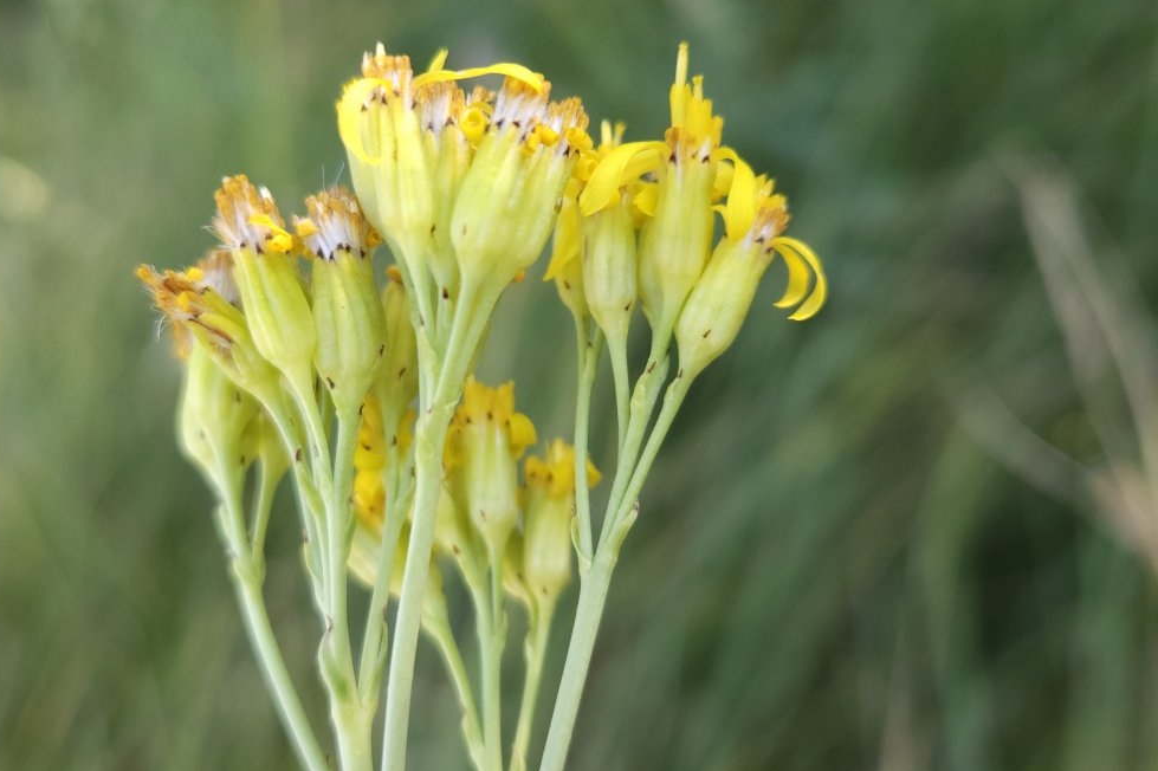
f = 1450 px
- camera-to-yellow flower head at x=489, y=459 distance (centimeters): 8
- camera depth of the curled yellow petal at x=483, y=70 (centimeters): 8
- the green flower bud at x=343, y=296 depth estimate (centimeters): 8
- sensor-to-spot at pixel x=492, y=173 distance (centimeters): 7
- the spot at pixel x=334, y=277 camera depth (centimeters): 8
